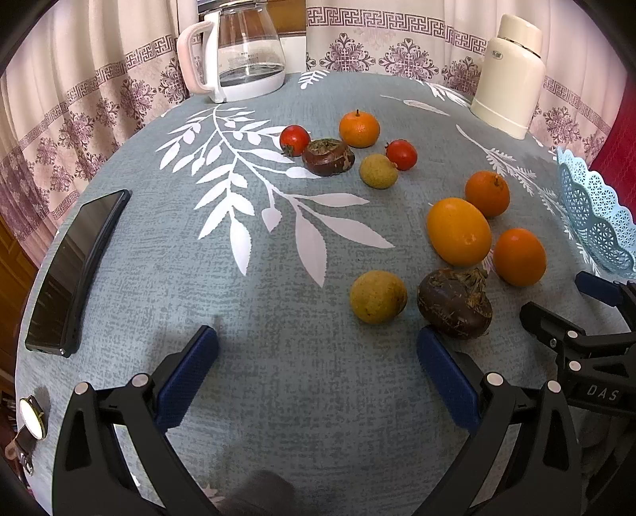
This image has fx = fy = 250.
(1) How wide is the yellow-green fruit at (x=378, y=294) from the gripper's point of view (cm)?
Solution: Approx. 2.7 cm
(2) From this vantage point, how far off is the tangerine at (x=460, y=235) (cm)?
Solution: Approx. 11.8 cm
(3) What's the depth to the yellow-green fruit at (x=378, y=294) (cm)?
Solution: Approx. 10.3 cm
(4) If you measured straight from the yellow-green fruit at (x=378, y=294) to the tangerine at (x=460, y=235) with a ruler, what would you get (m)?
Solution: Approx. 0.062 m
